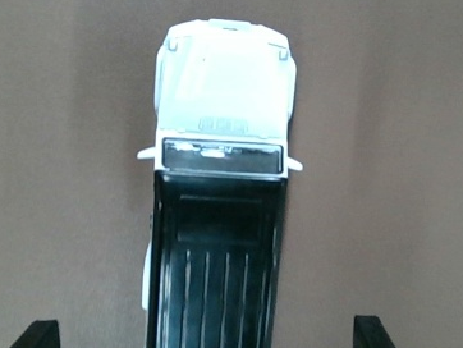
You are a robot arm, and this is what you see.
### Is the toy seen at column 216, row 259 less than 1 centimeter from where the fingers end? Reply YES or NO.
NO

